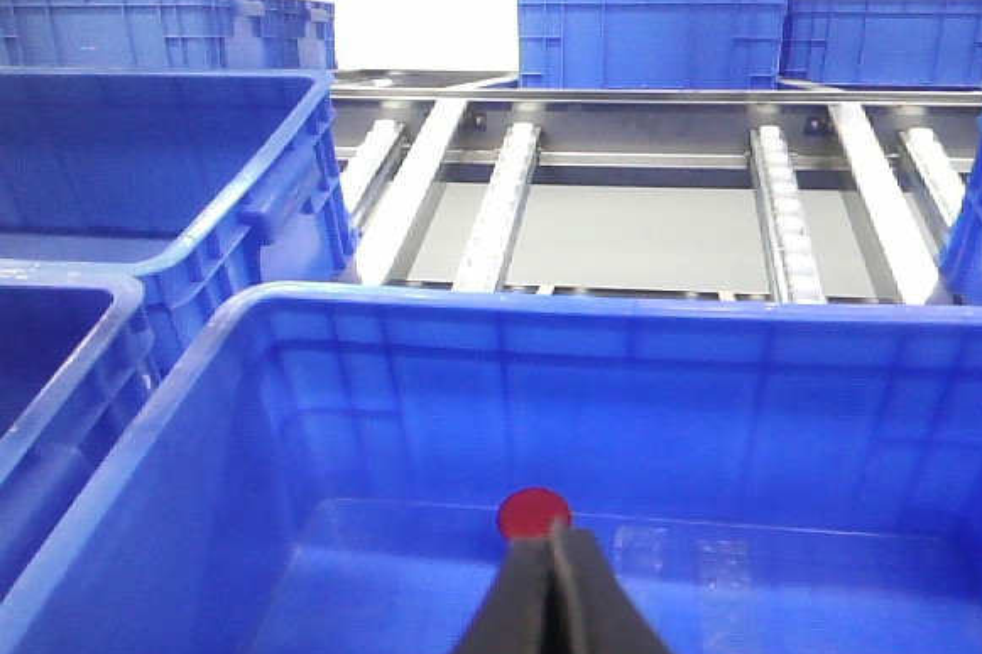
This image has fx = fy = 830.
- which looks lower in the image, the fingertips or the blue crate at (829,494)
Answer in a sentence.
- In the image, the fingertips appear lower than the blue crate at (829,494).
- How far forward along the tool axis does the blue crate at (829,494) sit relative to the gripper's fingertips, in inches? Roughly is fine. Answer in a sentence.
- Ignoring sideways offset, the blue crate at (829,494) is ahead of the fingertips along the tool axis by 13in.
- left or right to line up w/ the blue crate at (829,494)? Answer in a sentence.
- The blue crate at (829,494) lies to the gripper's right.
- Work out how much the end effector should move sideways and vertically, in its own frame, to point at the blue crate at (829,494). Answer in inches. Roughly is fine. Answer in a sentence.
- The sideways and vertical offset from the gripper's axis to the blue crate at (829,494) is 6in right and 7in down.
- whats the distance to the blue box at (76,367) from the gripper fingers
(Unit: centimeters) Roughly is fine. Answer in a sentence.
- The gap from the gripper tips to the blue box at (76,367) is around 36cm.
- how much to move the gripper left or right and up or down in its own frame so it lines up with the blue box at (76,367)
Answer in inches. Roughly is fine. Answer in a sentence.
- To center the blue box at (76,367) on the tool axis, the gripper moves 9in left and 3in down.
